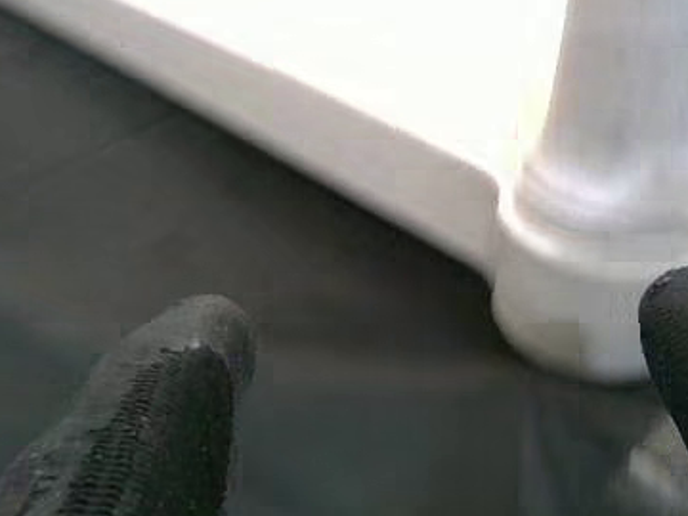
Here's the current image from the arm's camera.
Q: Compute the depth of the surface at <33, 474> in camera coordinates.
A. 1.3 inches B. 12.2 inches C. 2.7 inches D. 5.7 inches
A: C. 2.7 inches
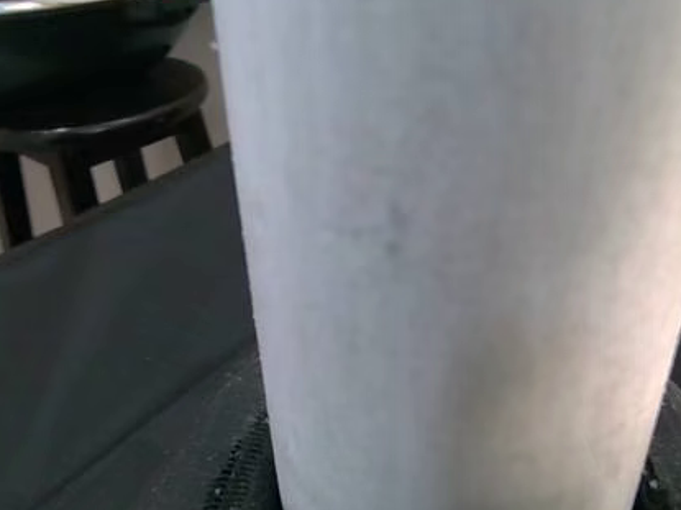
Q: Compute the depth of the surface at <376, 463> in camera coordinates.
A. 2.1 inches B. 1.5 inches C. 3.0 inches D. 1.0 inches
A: A. 2.1 inches
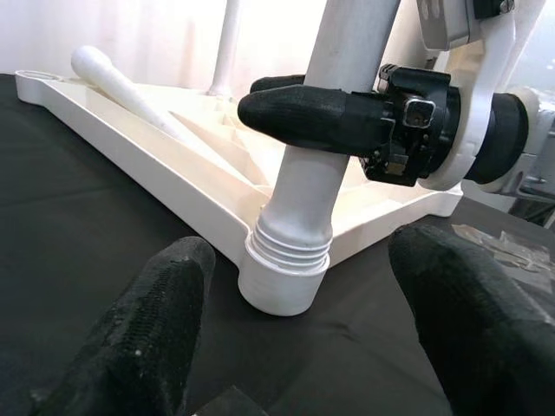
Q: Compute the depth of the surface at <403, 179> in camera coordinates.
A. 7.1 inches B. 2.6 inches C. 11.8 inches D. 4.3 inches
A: A. 7.1 inches
